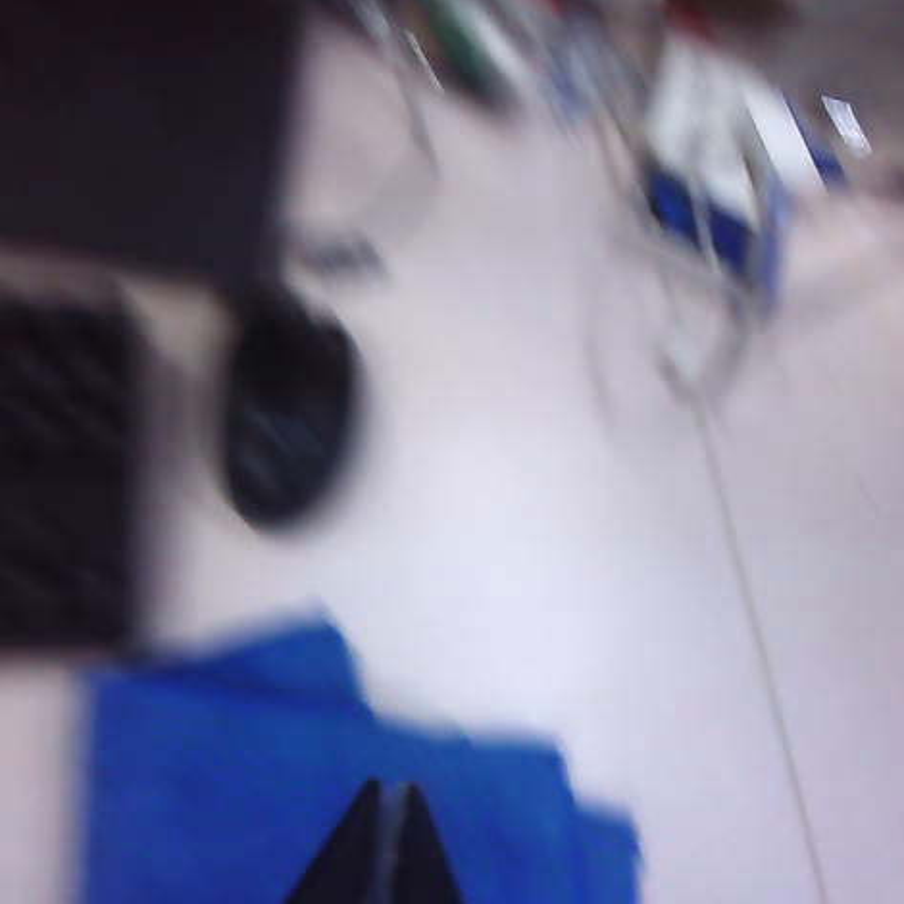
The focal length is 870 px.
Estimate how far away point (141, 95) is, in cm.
40.8
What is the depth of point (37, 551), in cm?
29.5
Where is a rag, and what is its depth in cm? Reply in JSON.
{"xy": [229, 770], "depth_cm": 28.7}
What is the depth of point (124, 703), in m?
0.28
